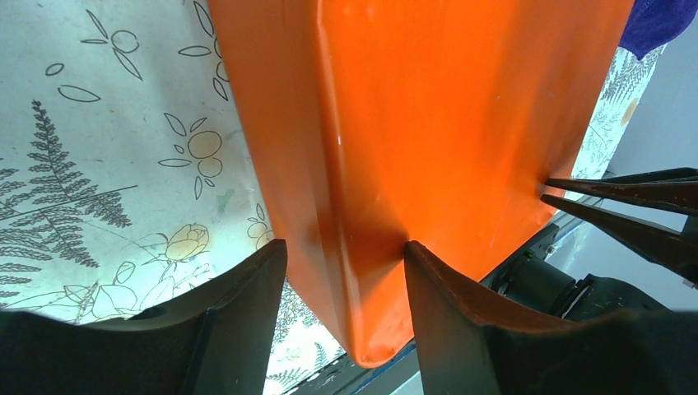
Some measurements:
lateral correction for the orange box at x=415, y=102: right
